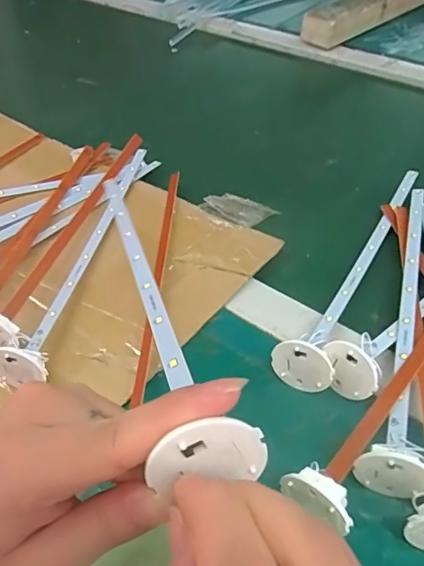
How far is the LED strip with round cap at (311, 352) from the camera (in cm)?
37.8
